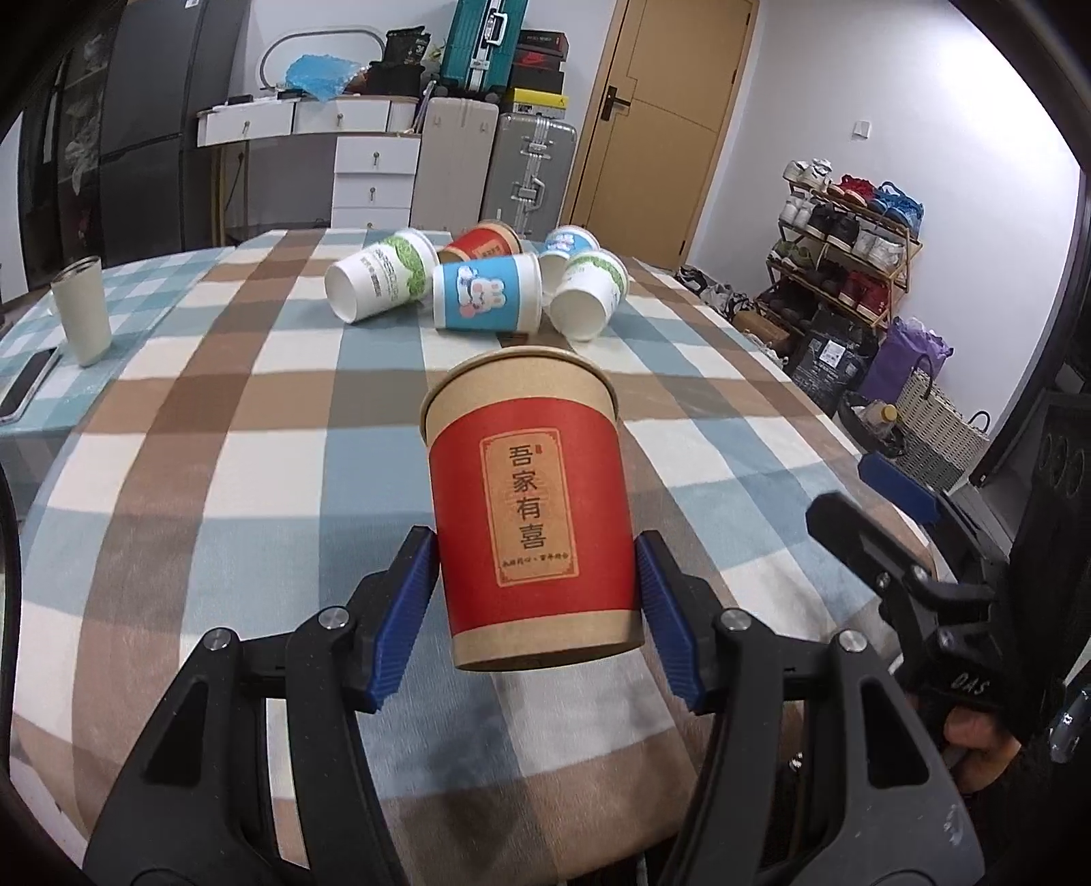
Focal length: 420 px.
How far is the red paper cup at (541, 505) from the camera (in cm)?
11.8
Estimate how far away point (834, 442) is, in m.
0.342
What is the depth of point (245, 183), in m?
1.520
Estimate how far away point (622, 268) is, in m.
0.397
